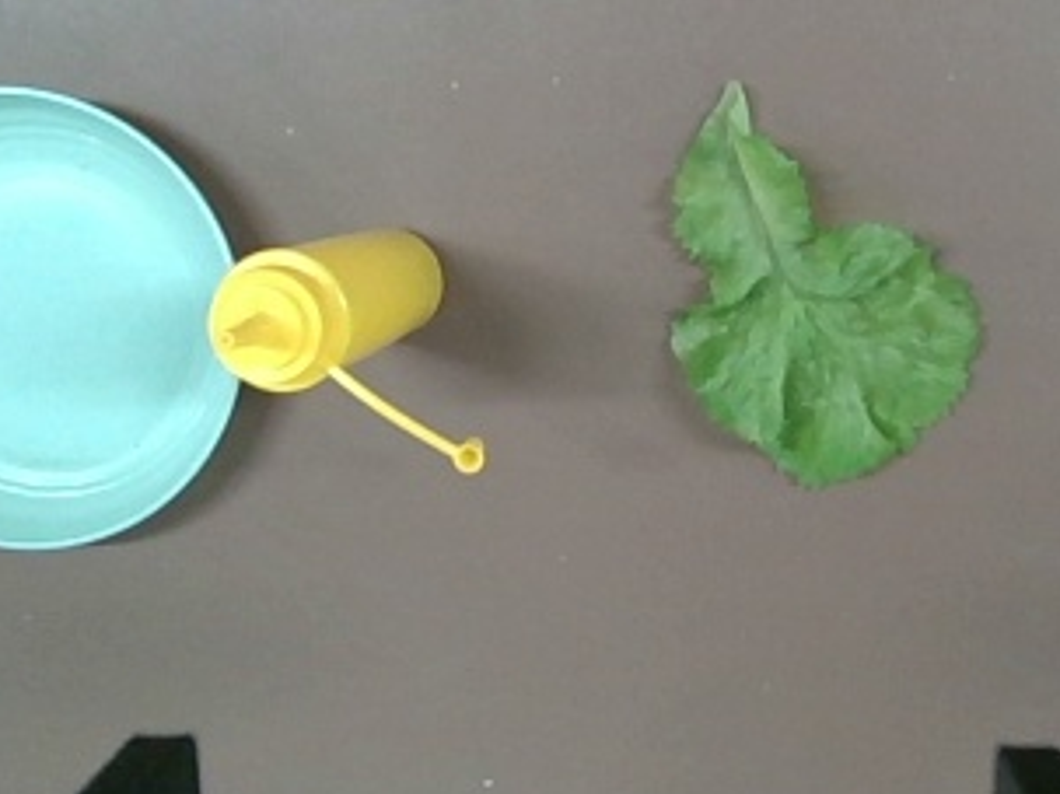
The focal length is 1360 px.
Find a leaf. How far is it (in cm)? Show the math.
Position in the image: (834, 344)
Edges: (675, 208), (928, 423)
Span in pixels = sqrt((928 - 675)^2 + (423 - 208)^2) = 332 px
Real span ≈ 14.1 cm
Depth = focal length * real span / span in pixels = 1360 * 14.1 / 332 = 57.8 cm
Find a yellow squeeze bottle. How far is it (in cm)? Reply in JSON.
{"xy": [295, 313], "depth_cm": 43.5}
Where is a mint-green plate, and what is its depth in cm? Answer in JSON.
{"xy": [8, 267], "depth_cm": 58.7}
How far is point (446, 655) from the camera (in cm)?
60.4
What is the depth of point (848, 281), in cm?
56.6
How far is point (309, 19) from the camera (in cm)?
57.5
